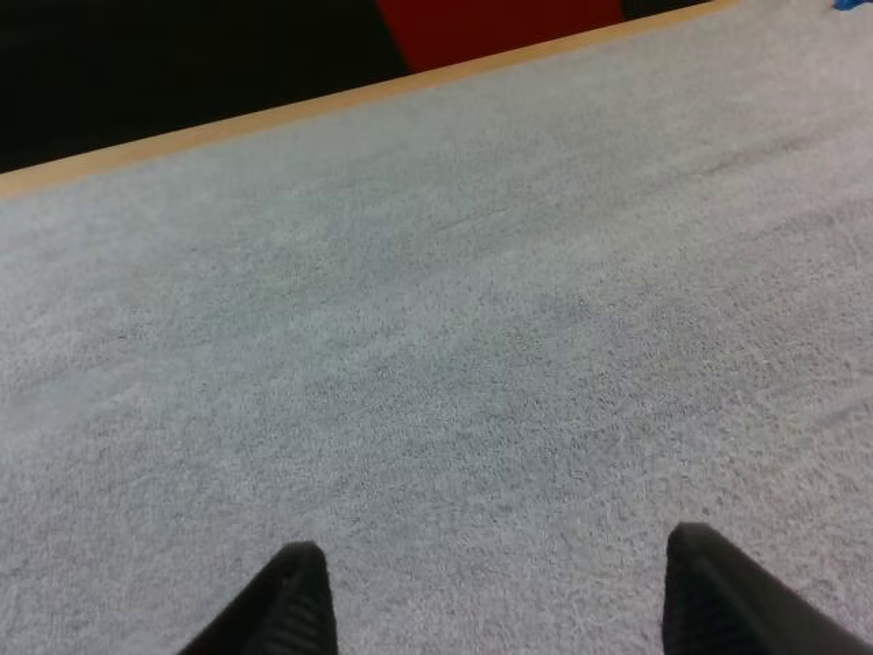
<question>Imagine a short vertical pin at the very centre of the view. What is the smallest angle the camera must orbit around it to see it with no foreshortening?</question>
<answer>approx. 42 deg</answer>
